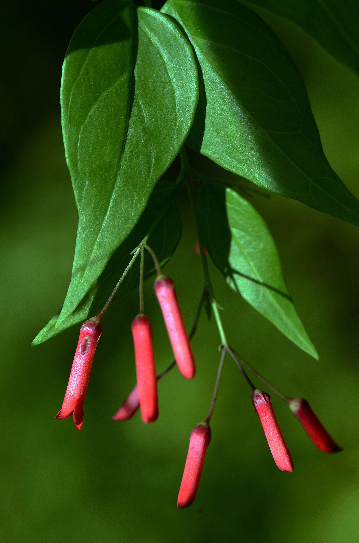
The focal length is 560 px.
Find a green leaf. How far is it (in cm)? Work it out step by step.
Position in the image: (248, 259)
Edges: (206, 184), (315, 357)
Apparent size = sqrt((315 - 206)**2 + (357 - 184)**2) = 204 px
True size ~ 4.7 cm
Distance from the camera = focal length * true size / apparent size = 560 * 4.7 / 204 = 12.9 cm
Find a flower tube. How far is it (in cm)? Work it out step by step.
Position in the image: (80, 372)
Edges: (77, 428), (94, 316)
Apparent size = sqrt((94 - 77)**2 + (428 - 316)**2) = 113 px
True size ~ 2.0 cm
Distance from the camera = focal length * true size / apparent size = 560 * 2.0 / 113 = 9.9 cm
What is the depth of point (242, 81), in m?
0.101
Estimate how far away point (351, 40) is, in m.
0.099
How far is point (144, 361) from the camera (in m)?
0.096
